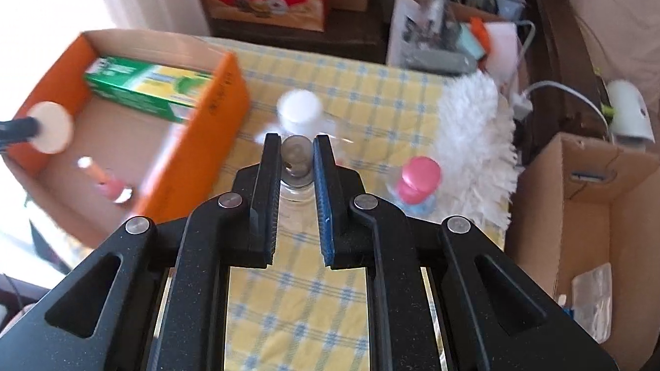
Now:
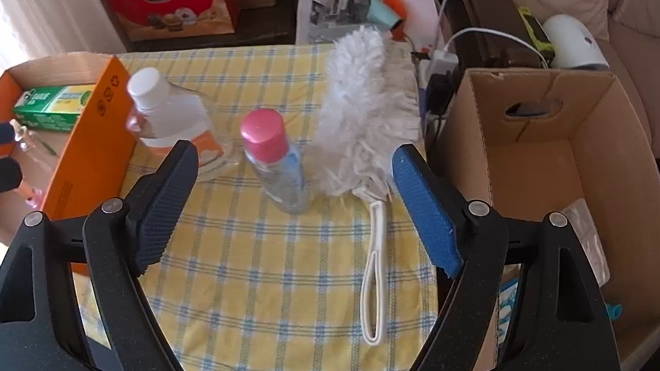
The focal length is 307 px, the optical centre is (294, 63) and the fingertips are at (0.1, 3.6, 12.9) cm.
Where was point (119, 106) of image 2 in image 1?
[229, 107]
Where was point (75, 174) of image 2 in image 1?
[178, 174]
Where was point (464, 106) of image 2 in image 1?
[549, 166]
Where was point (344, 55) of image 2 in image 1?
[463, 98]
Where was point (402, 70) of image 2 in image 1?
[508, 122]
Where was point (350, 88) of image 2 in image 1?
[469, 134]
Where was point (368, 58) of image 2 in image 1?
[485, 107]
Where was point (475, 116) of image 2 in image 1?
[560, 180]
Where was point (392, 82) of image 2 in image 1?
[499, 133]
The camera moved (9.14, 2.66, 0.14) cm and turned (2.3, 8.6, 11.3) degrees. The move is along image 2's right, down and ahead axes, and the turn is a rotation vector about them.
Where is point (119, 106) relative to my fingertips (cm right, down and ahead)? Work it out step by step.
In image 1: (229, 107)
Lens distortion: too large to triangulate
Depth ≈ 30.4 cm
Right of the camera ≈ -19.8 cm
Down from the camera ≈ 4.9 cm
From the fingertips = (right, down, depth) - fingertips = (-19.8, 4.9, 30.4) - (0.1, 3.6, 12.9) = (-19.9, 1.3, 17.5) cm
If I closed now, would that point be between the fingertips? no
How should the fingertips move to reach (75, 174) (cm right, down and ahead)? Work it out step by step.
In image 1: (178, 174)
Lens distortion: too large to triangulate
Depth ≈ 22.1 cm
Right of the camera ≈ -20.7 cm
Down from the camera ≈ 10.5 cm
From the fingertips = (right, down, depth) - fingertips = (-20.7, 10.5, 22.1) - (0.1, 3.6, 12.9) = (-20.8, 6.9, 9.2) cm
If I closed now, would that point be between the fingertips? no
